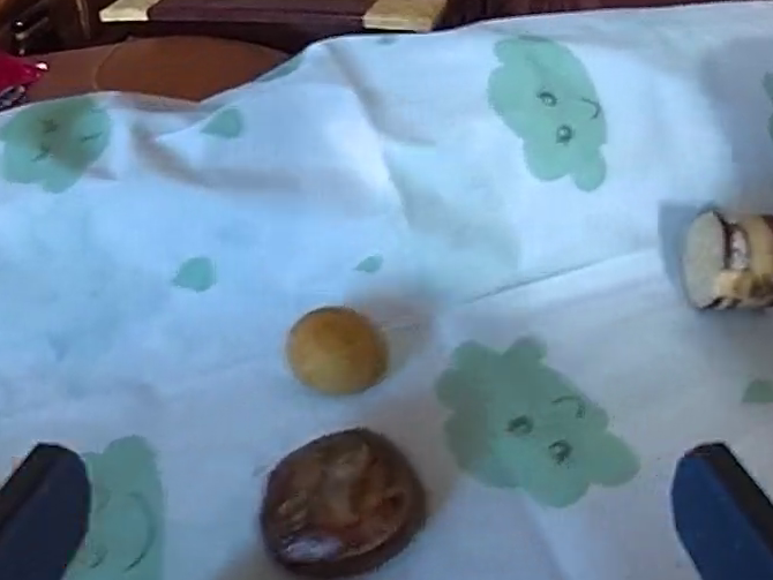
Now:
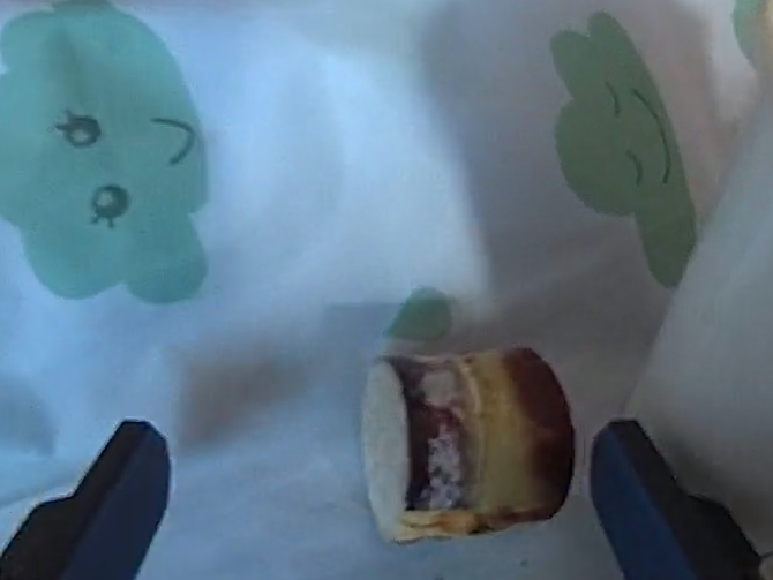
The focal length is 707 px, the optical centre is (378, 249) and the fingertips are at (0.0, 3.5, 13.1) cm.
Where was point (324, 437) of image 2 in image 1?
[662, 270]
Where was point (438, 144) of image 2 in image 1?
[712, 126]
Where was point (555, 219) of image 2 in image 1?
[771, 169]
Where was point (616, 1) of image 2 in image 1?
out of view
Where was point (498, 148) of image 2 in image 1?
[741, 130]
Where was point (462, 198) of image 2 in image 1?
[725, 154]
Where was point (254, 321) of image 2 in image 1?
[625, 207]
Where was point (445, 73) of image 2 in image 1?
[712, 90]
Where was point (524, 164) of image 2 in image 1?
[754, 140]
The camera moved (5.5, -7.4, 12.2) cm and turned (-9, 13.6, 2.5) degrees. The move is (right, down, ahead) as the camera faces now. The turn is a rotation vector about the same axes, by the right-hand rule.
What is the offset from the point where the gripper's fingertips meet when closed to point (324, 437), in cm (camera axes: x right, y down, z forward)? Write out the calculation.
In image 1: (662, 270)
Lens distortion: large, but it has little effect on this depth
Without the rotation = (662, 270) rotated by (9, -13.6, -2.5) degrees = (481, 152)
Disparity in y = 152 - 437 = -285 px
Pixels from centre = 152 - 249 = -97 px
Depth = (focal length * move down - pixels from centre * move ahead) / disparity = (707 * (-7.4) - (-97) * 12.2) / (-285) = (-5231.8 - (-1183.4)) / (-285) = -4048.4 / (-285) = 14.2 cm
Right of the camera = (x - centre x) * depth / focal length = (324 - 378) * 14.2 / 707 = -1.1 cm
Down from the camera = (y - centre y) * depth / focal length = (437 - 249) * 14.2 / 707 = 3.8 cm
Offset = (right, down, depth) - fingertips = (-1.1, 3.8, 14.2) - (0.0, 3.5, 13.1) = (-1.1, 0.3, 1.1) cm
Between the fingers? maybe
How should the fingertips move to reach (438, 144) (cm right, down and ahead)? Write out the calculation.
In image 1: (712, 126)
Lens distortion: too large to triangulate
Depth by eye ≈ 14.6 cm
Right of the camera = (x - centre x) * depth / focal length = (438 - 378) * 14.6 / 707 = 1.2 cm
Down from the camera = (y - centre y) * depth / focal length = (144 - 249) * 14.6 / 707 = -2.2 cm
Offset = (right, down, depth) - fingertips = (1.2, -2.2, 14.6) - (0.0, 3.5, 13.1) = (1.2, -5.7, 1.5) cm
Between the fingers? no
